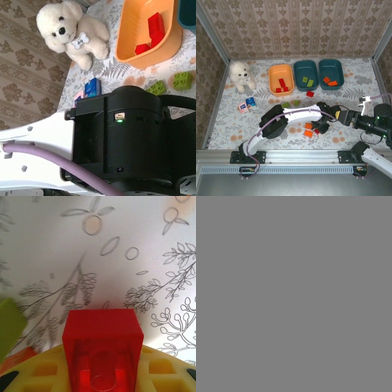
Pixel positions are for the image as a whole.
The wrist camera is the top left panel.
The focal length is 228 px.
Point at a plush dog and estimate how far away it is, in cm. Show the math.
Position in the image: (72, 30)
Opposite edges: (41, 9), (106, 58)
Apparent size = sqrt((106 - 41)^2 + (58 - 9)^2) = 81 px
True size: about 23.0 cm
Depth = focal length * true size / apparent size = 228 * 23.0 / 81 = 64.7 cm
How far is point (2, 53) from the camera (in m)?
0.79
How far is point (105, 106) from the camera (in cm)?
16.8
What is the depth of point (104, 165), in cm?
15.0
